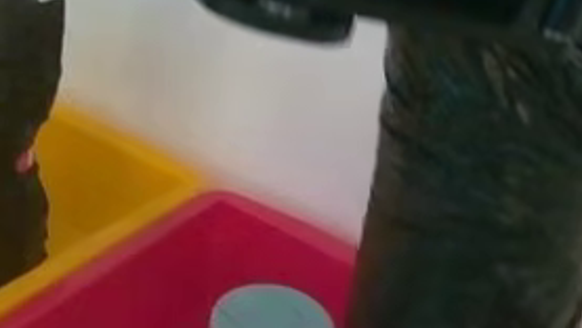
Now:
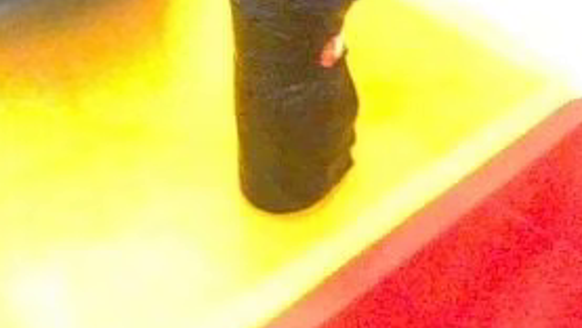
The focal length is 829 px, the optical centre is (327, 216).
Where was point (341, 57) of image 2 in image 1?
[32, 168]
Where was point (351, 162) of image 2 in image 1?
[45, 254]
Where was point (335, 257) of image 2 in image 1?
[26, 289]
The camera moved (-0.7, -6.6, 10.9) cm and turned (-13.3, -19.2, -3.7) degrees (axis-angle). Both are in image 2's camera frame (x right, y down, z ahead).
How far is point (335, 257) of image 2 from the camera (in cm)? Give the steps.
Same point in image 1: (26, 289)
Lens distortion: small
With the camera's turn undone = (26, 289) rotated by (13.3, 19.2, 3.7) degrees = (318, 85)
Shift in y = 85 - 257 = -172 px
Pixels from centre = 85 - 216 = -131 px
Depth = (focal length · move down - pixels from centre · move ahead) / shift = (829 · (-6.6) - (-131) · 10.9) / (-172) = (-5471.4 - (-1427.9)) / (-172) = -4043.5 / (-172) = 23.5 cm
